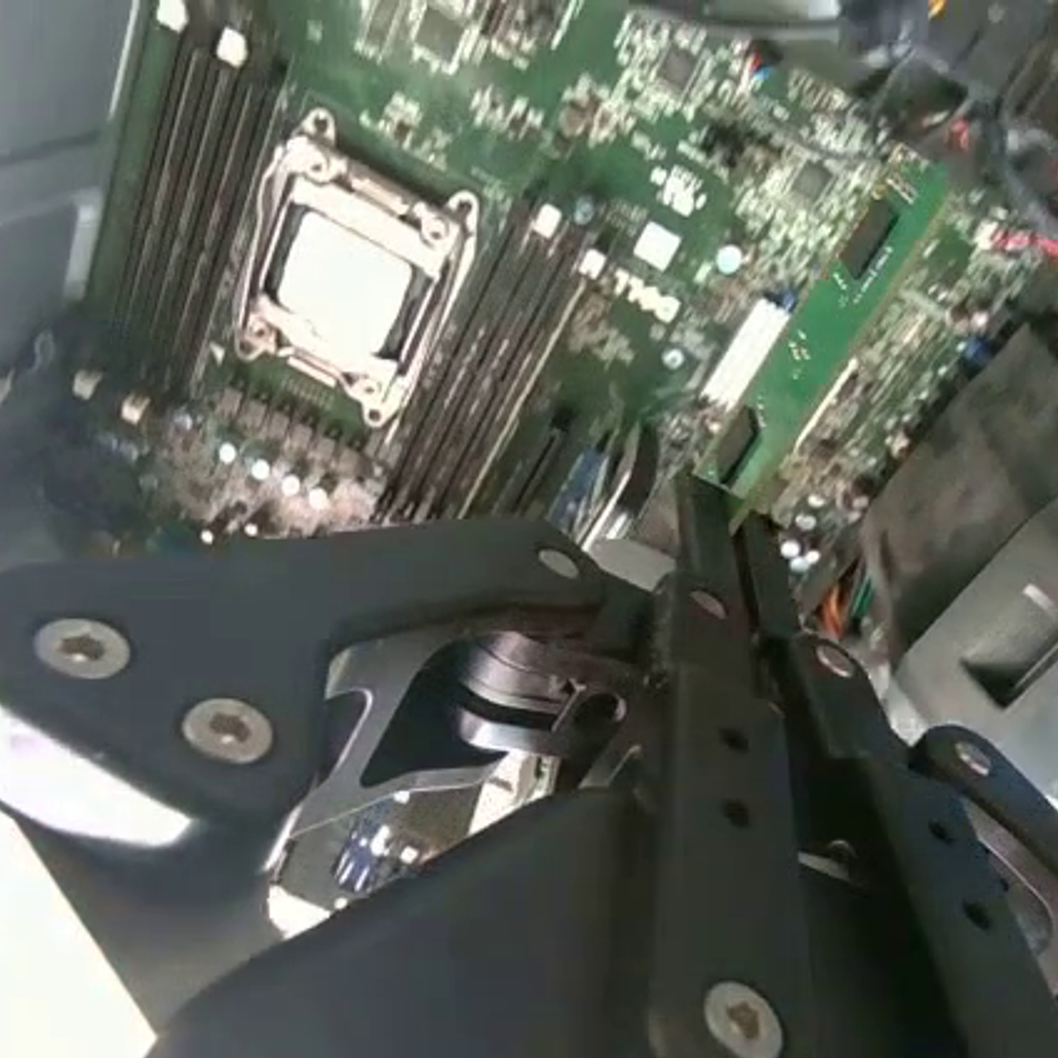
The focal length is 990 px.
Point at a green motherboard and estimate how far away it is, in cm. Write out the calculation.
Location: (662, 255)
Edges: (98, 253), (1002, 305)
Size in pixels = √((1002 - 98)² + (305 - 253)²) = 905 px
True size ≈ 34.2 cm
Depth = focal length · true size / size in pixels = 990 · 34.2 / 905 = 37.4 cm
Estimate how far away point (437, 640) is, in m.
0.102
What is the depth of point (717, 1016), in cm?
6.5
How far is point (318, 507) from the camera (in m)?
0.431
